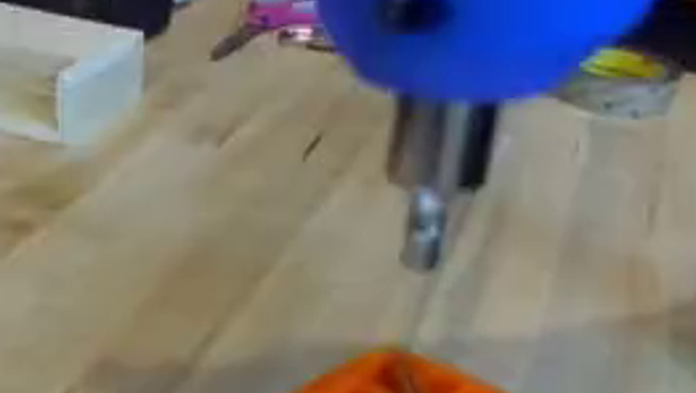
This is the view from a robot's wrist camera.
Along the viewing direction, how far away is the surface at (59,258) (cm)? Leave out the unit. Answer: 52.5
Along the viewing direction, how far away is the surface at (128,22) (cm)? Leave out the unit. Answer: 82.3
Along the viewing direction, how far away is the surface at (155,370) (cm)? Leave out the unit. Answer: 44.9
Along the viewing direction, how far away is the surface at (495,14) (cm)? Leave out the unit. Answer: 9.4
Along the viewing direction, how far away is the surface at (203,235) (cm)? Leave out the unit. Answer: 57.2
Along the viewing direction, how far away is the surface at (548,70) (cm)? Leave out the unit. Answer: 10.1
How far is the surface at (564,330) from me, looking through this camera (cm)? Leave out the unit. Answer: 53.5
